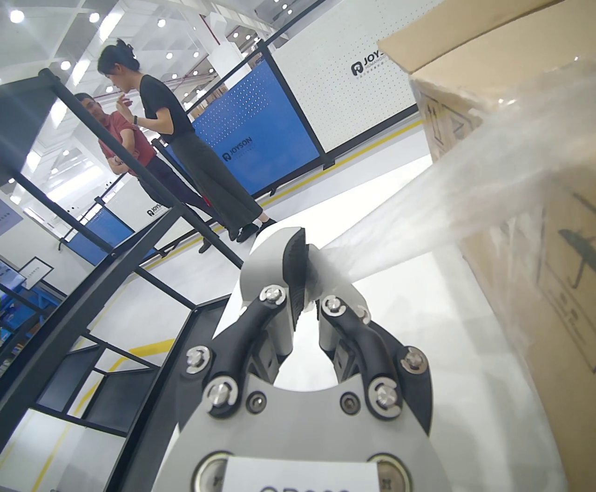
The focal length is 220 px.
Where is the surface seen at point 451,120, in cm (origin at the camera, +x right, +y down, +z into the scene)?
(7.1, -6.1, 10.3)

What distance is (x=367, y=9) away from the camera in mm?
1523

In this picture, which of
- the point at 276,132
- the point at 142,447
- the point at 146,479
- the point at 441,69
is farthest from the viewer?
the point at 276,132

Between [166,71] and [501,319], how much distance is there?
4.942m

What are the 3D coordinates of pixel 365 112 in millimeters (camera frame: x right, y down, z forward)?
(570, -1246, 2020)

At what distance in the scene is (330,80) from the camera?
73.79 inches

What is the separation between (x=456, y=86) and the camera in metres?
0.089

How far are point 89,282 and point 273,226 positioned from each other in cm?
56.0

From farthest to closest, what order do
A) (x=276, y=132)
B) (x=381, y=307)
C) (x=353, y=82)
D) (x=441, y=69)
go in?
(x=276, y=132) → (x=353, y=82) → (x=381, y=307) → (x=441, y=69)

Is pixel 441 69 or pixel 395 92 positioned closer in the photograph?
pixel 441 69

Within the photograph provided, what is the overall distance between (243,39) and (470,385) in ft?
14.323

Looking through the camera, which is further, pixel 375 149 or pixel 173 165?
pixel 173 165

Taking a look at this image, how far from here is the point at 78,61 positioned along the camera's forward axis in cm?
262.5

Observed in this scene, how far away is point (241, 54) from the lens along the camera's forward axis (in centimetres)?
288.4

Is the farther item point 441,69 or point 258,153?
point 258,153

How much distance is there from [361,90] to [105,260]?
2192mm

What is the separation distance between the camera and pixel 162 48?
125.24 inches

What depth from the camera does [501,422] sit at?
121 millimetres

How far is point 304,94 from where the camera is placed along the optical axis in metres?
1.970

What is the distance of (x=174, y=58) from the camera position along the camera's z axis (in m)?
3.276

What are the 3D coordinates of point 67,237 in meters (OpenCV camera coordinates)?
(-3.728, -0.140, 3.282)

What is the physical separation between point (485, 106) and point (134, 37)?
15.624 feet

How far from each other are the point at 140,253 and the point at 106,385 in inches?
67.69
